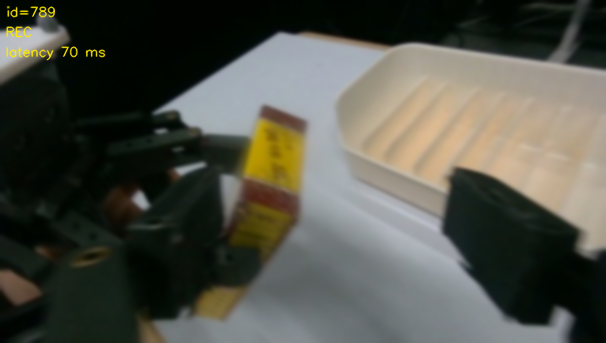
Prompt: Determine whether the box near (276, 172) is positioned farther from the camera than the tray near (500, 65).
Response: No

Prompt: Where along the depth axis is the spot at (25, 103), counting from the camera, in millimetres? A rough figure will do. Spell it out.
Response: One hundred twenty-nine millimetres

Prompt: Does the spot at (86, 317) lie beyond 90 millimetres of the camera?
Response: No

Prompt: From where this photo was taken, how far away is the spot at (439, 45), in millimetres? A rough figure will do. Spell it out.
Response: One thousand seven hundred forty-eight millimetres

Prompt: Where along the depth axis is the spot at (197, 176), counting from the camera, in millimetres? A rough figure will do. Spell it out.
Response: Ninety millimetres

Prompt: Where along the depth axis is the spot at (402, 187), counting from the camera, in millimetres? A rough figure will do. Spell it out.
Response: Two hundred eighty-nine millimetres

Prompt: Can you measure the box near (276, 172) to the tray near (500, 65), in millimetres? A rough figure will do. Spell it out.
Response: Two hundred eighty millimetres

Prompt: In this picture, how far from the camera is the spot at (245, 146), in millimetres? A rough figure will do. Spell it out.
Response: One hundred sixty-six millimetres

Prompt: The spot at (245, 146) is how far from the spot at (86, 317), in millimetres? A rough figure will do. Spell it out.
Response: One hundred twenty-one millimetres

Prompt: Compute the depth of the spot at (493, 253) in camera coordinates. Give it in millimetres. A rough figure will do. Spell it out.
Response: Seventy-three millimetres

